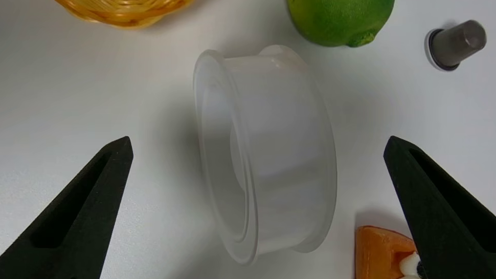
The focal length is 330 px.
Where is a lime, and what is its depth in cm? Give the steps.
Pixel: (341, 6)
Edge pixels: (288, 11), (391, 11)
Span in pixels = 391 − 288 = 103 px
True span ≈ 6.2 cm
Depth = focal length × true span / span in pixels = 330 × 6.2 / 103 = 19.9 cm
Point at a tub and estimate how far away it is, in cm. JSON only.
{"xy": [264, 154], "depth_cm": 12.4}
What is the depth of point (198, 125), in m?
0.217
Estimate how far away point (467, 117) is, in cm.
27.7
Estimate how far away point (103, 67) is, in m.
0.208
